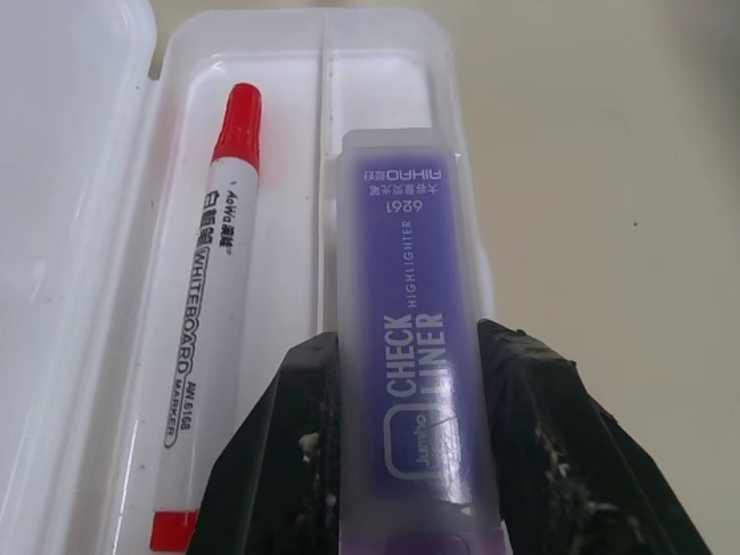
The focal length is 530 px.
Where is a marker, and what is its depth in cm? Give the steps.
Pixel: (203, 388)
Edges: (182, 314), (241, 323)
Size in pixels = sqrt((241 - 182)^2 + (323 - 314)^2) = 60 px
Actual size ≈ 1.5 cm
Depth = focal length * actual size / size in pixels = 530 * 1.5 / 60 = 13.2 cm
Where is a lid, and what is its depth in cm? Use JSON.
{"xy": [41, 229], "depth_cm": 12.1}
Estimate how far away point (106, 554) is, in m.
0.114
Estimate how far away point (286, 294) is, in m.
0.142
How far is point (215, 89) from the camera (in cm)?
17.2
